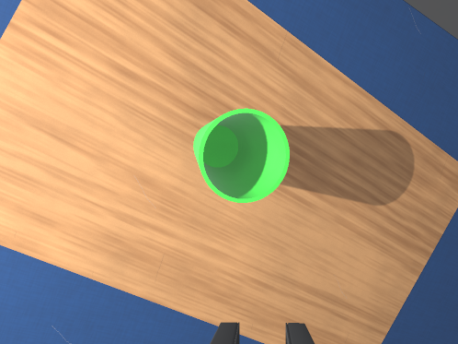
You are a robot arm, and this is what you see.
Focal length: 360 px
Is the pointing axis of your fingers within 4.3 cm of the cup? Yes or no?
no
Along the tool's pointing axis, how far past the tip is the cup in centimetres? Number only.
19.1
